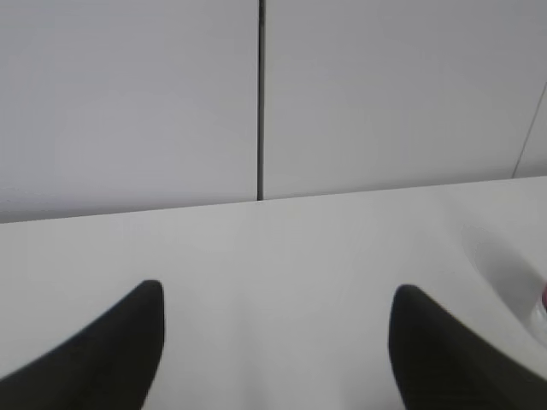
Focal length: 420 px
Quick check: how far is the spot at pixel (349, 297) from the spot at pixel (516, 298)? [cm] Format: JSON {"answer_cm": 16.1}
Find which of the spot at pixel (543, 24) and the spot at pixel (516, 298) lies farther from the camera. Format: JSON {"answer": "spot at pixel (543, 24)"}
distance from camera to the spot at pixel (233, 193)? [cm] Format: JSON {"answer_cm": 56.9}
